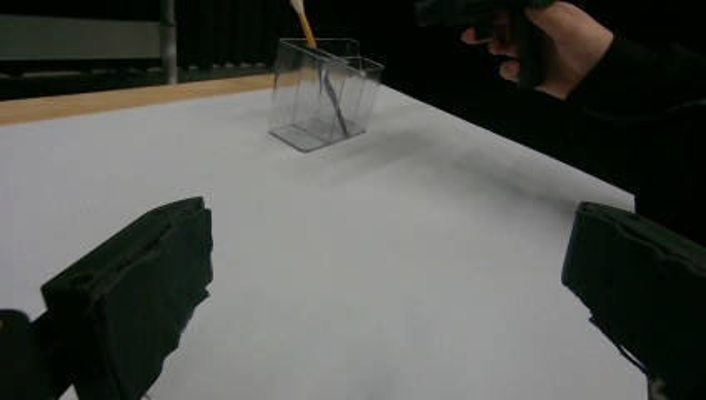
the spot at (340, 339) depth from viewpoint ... 21.1 centimeters
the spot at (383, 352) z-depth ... 21.0 centimeters
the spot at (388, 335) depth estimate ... 22.1 centimeters
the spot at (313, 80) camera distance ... 35.7 centimeters
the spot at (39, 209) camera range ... 23.7 centimeters
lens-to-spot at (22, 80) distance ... 164.5 centimeters
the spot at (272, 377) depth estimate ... 18.2 centimeters
